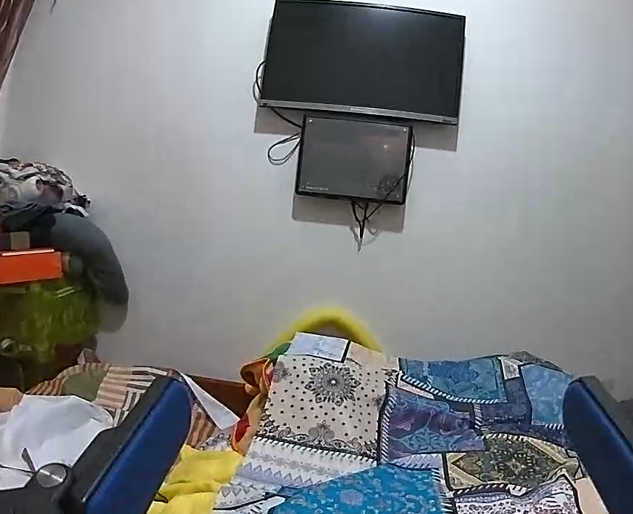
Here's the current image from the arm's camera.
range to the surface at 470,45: 5ft
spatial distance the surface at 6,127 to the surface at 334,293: 6ft
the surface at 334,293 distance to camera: 6ft
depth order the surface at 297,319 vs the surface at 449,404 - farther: the surface at 297,319
